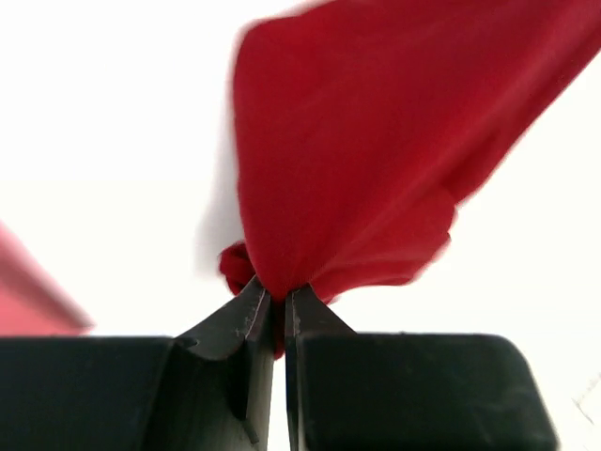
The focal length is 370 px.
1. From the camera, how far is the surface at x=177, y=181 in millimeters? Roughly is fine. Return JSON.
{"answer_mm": 301}
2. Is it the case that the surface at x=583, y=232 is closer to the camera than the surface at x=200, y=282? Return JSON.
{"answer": false}
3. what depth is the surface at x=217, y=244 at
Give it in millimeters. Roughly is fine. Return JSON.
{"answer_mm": 313}
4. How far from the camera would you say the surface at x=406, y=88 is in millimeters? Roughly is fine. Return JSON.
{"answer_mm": 192}
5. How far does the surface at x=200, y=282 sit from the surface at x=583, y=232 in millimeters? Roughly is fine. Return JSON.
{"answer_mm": 427}
